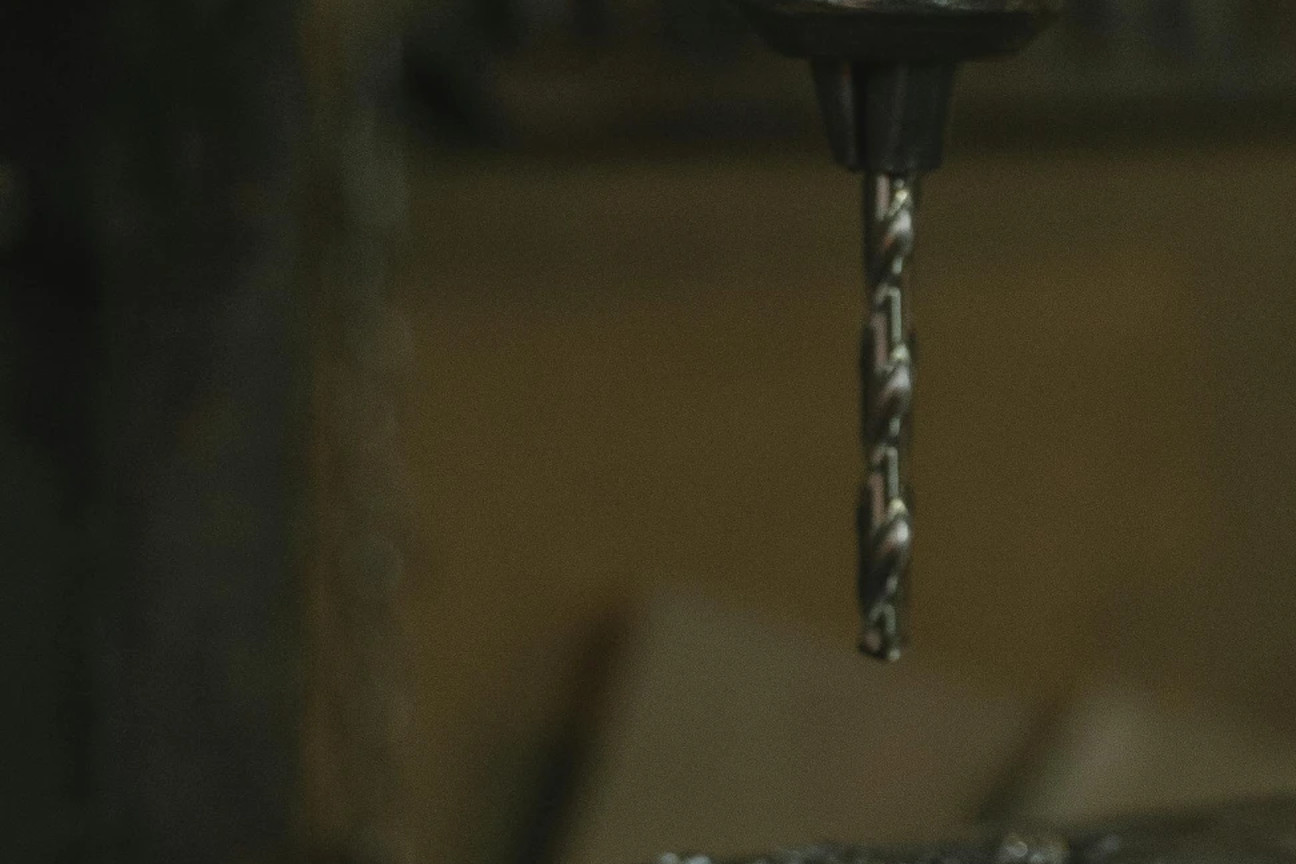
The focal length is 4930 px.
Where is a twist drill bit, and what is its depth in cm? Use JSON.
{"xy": [888, 420], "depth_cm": 59.0}
